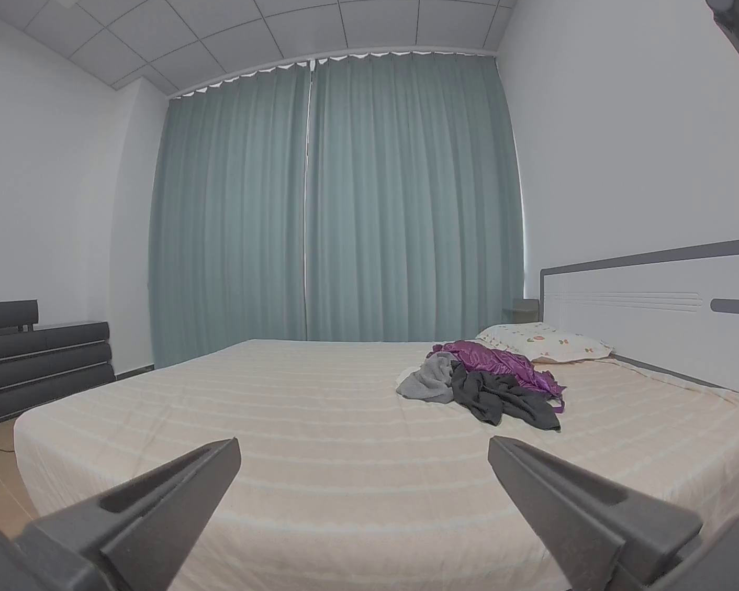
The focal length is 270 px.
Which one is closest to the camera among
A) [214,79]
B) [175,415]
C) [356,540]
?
[356,540]

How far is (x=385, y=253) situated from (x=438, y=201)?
56.0 cm

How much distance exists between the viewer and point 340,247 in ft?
6.621

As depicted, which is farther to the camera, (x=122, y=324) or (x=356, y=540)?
(x=122, y=324)

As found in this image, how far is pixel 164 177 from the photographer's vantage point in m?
2.150

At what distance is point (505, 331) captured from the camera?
1382mm

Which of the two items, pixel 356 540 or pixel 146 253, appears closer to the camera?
pixel 356 540

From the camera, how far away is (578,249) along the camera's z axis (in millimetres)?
1249

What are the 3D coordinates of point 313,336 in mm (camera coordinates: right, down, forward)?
(-426, 310, 2034)

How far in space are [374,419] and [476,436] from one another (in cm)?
23.4

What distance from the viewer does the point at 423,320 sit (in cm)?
197.3

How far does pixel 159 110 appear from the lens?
2053 mm

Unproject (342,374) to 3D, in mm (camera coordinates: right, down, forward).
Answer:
(-100, 291, 978)

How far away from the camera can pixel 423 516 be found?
0.296 meters

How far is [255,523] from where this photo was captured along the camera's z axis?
0.905 ft

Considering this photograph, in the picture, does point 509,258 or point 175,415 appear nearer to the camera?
point 175,415

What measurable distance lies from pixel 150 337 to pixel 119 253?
85.5 centimetres

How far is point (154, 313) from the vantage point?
84.82 inches

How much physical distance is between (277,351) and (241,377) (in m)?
0.494

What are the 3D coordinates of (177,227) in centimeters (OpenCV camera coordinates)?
(-174.2, -63.7, 212.8)

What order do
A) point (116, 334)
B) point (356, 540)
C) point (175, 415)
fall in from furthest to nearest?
point (116, 334) > point (175, 415) > point (356, 540)

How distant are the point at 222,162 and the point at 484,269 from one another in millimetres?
2375

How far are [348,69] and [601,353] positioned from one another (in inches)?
108.60
